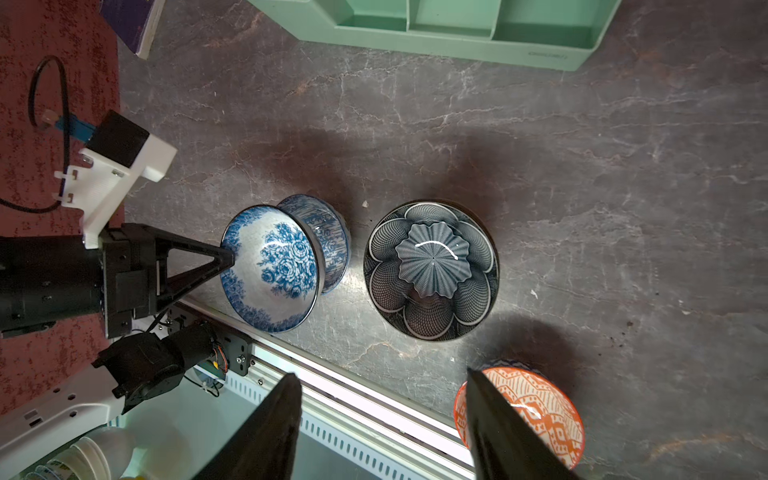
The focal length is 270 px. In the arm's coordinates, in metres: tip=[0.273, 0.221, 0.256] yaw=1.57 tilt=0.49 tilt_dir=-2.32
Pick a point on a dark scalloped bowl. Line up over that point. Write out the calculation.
Dark scalloped bowl: pixel (433, 270)
Going straight down, the gripper lands at: (449, 265)
Error right in the image ≈ -0.016 m
Error up in the image ≈ -0.007 m
Image right, in the arm's axes = (cos(yaw), sin(yaw)) = (cos(1.57), sin(1.57)) = (0.001, 1.000)
Image up, in the arm's axes = (-sin(yaw), cos(yaw)) = (-1.000, 0.001)
Move = error right · image right + error up · image up = -0.016 · (0.001, 1.000) + (-0.007) · (-1.000, 0.001) = (0.007, -0.016) m
Target = tip + move = (0.273, 0.221) + (0.007, -0.016) = (0.280, 0.205) m
Distance to move = √(0.007² + (-0.016)²) = 0.017 m
Already lined up (within 0.02 m)? 0.017 < 0.02, so yes
